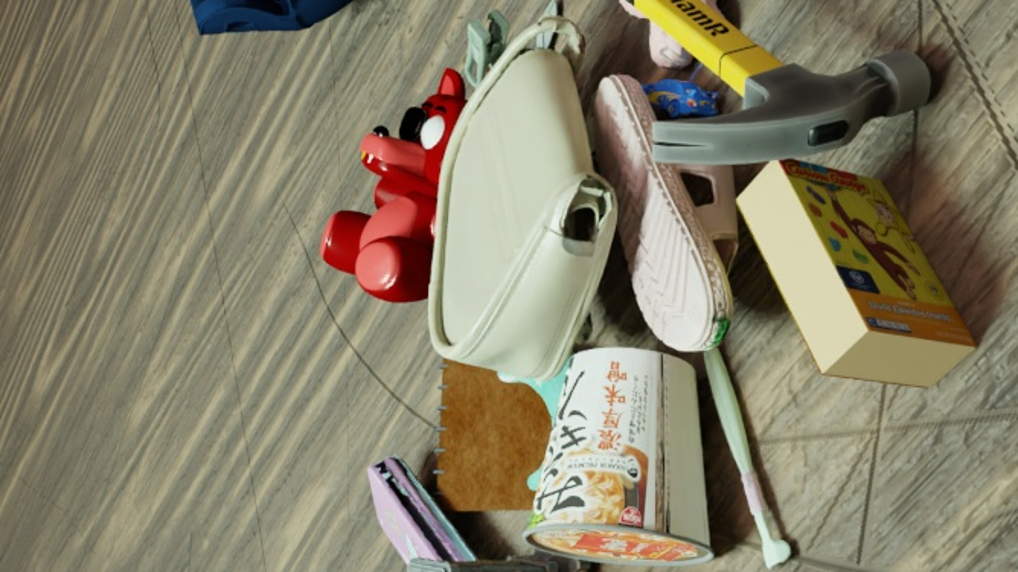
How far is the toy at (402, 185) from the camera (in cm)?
114.9
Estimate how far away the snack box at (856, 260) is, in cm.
79.5
